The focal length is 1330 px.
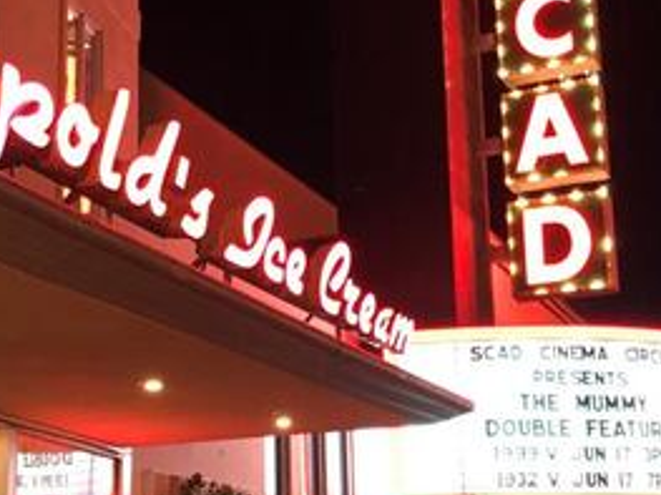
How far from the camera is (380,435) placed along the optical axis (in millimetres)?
19842

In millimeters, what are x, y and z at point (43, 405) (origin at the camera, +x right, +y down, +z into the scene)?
(-2713, 1500, 12460)

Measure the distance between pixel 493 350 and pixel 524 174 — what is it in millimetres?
3799

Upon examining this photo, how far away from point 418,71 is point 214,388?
13.0 meters

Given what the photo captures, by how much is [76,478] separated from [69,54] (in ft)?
15.1

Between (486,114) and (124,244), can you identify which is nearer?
(124,244)

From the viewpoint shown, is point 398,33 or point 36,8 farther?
point 398,33

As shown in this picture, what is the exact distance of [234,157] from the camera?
22.8 meters

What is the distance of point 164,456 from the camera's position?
1560 centimetres

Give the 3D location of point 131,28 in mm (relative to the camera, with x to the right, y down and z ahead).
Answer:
(-2278, -2504, 15270)

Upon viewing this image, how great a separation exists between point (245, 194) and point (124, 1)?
7864mm

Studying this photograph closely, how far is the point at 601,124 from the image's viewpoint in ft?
71.9

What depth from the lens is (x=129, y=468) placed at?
1494 cm

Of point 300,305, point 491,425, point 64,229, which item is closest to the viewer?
point 64,229

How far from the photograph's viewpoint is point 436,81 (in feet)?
77.3

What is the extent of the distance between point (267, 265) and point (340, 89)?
1353 centimetres

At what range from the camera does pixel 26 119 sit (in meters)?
8.47

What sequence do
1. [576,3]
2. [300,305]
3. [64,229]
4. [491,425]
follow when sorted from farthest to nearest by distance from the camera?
[576,3] > [491,425] > [300,305] > [64,229]

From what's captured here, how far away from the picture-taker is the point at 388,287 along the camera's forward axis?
74.4 ft

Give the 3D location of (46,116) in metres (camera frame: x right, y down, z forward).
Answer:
(-1.86, -0.86, 8.69)

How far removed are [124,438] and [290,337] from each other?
4499 mm

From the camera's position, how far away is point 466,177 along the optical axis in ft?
77.6

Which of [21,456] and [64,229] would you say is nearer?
[64,229]
